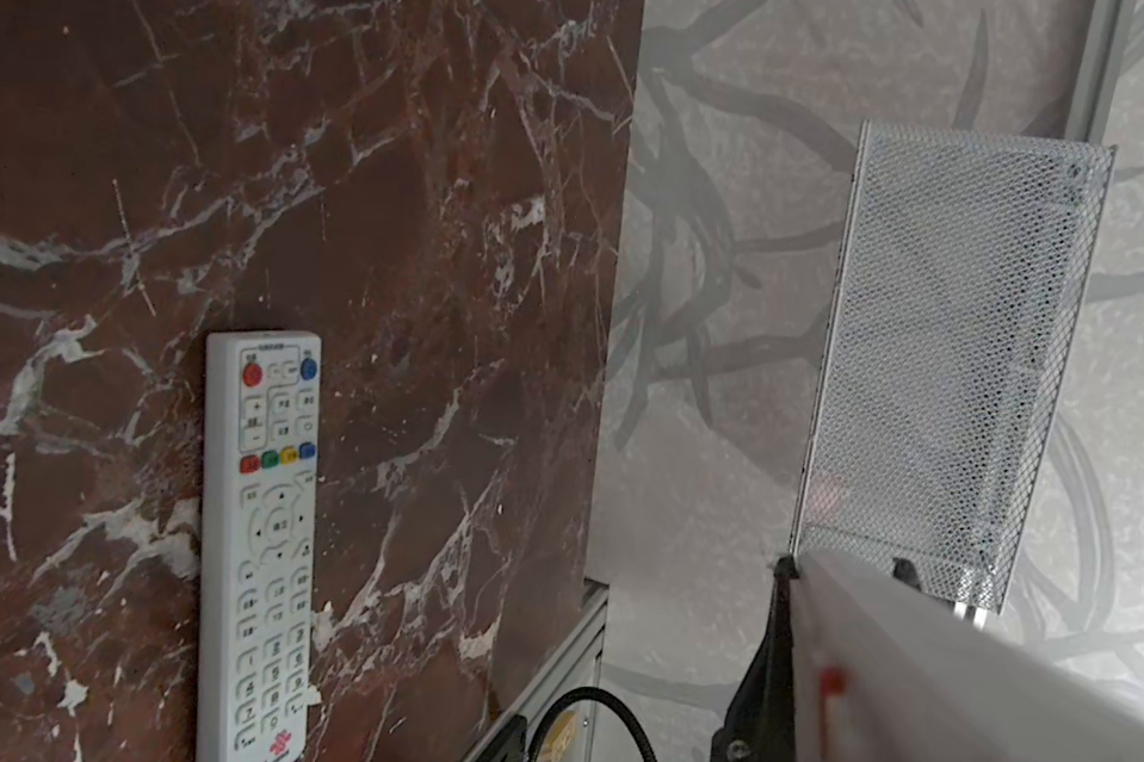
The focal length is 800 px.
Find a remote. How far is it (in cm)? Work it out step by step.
Position in the image: (264, 367)
Endpoints: (201, 571), (310, 573)
Size in pixels = sqrt((310 - 201)**2 + (573 - 571)**2) = 109 px
True size ~ 4.4 cm
Distance = focal length * true size / size in pixels = 800 * 4.4 / 109 = 32.3 cm
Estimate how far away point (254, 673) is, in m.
0.33
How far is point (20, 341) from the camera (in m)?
0.23
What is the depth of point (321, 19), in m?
0.32
